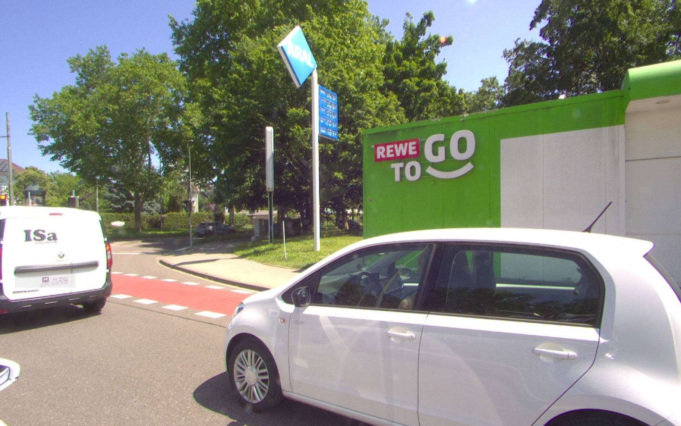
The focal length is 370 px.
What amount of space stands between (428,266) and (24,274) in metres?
5.89

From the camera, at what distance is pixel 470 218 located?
8709mm

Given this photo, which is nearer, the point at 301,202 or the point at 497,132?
the point at 497,132

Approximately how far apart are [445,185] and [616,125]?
3.53 metres

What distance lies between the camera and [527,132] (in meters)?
8.07

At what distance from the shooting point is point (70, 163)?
3686cm

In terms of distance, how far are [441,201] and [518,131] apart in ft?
7.47

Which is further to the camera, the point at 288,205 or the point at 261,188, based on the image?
the point at 288,205

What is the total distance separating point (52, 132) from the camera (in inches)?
1394

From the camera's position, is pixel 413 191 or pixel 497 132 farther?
pixel 413 191

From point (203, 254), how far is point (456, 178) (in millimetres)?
12527

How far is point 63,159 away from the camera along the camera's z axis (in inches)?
1572

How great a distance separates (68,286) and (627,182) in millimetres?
10166

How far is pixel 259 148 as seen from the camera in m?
23.3

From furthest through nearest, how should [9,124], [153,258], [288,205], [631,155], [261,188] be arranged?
[9,124] > [288,205] > [261,188] > [153,258] > [631,155]

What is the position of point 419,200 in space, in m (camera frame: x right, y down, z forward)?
(2.05, -0.30, 9.41)

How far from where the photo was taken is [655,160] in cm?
707

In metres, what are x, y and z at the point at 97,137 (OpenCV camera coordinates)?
(-23.00, -6.83, 35.00)

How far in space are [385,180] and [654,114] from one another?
18.8ft

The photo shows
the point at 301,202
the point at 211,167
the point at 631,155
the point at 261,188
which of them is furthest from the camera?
the point at 211,167

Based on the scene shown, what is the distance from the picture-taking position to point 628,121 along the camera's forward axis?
24.0 ft

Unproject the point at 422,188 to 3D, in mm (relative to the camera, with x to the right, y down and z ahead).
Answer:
(2113, -599, 9398)

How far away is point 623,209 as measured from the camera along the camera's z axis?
23.4ft
